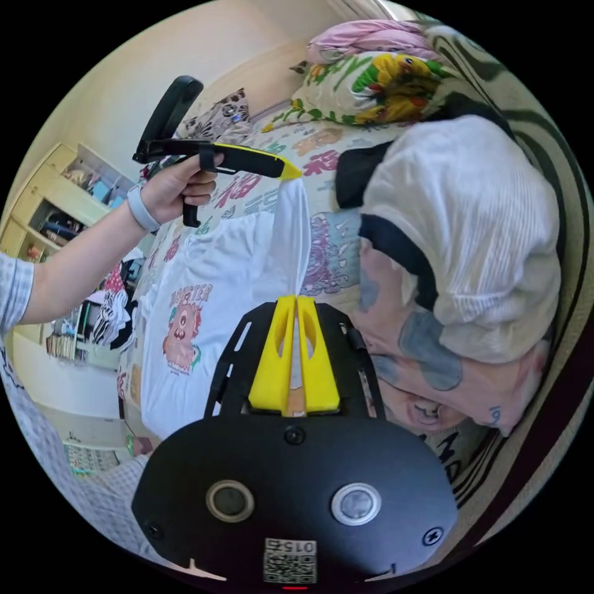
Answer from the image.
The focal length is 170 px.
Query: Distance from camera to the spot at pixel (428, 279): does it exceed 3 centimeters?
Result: yes
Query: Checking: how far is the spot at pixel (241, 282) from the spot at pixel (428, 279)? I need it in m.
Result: 0.279 meters
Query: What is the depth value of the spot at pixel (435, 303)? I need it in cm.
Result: 7.7 centimeters
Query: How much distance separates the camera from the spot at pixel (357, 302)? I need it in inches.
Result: 8.1 inches
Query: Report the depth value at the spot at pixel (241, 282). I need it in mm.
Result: 300 millimeters
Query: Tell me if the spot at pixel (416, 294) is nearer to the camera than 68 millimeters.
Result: no
